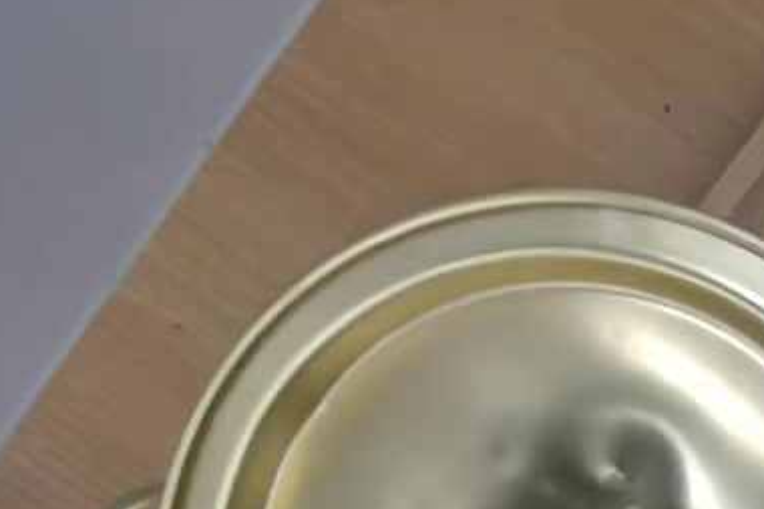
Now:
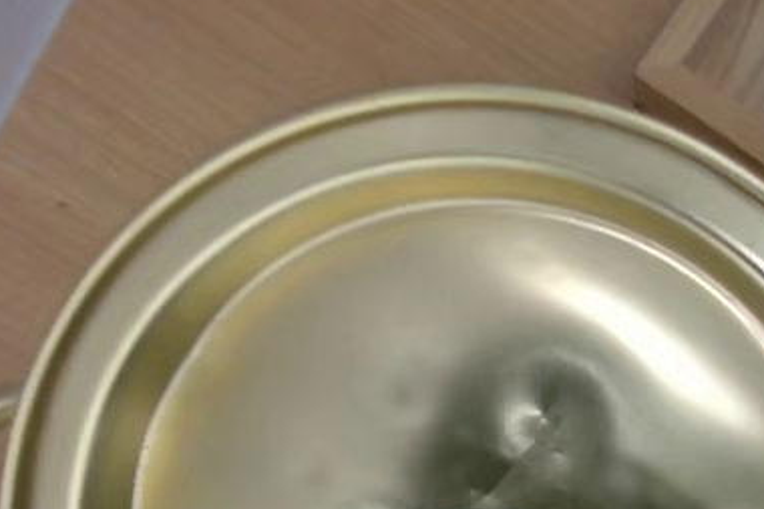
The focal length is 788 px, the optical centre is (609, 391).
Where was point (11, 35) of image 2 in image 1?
[153, 187]
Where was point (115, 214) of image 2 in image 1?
[222, 336]
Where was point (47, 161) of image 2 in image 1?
[169, 290]
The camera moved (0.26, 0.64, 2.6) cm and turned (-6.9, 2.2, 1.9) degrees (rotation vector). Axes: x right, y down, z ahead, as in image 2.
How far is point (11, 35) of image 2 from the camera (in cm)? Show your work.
Same point in image 1: (153, 187)
Lens distortion: too large to triangulate
Depth ≈ 21.7 cm
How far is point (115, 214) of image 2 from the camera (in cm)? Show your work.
Same point in image 1: (222, 336)
Lens distortion: small
With the camera's turn undone = (222, 336) rotated by (6.9, -2.2, -1.9) degrees = (174, 251)
Disparity in x = 174 − 115 = 59 px
Pixels from centre = 174 − 609 = -435 px
Depth = (focal length × move right − pixels from centre × move ahead) / disparity = (788 × 0.26 − (-435) × 2.6) / 59 = (204.88 − (-1131)) / 59 = 1335.88 / 59 = 22.6 cm
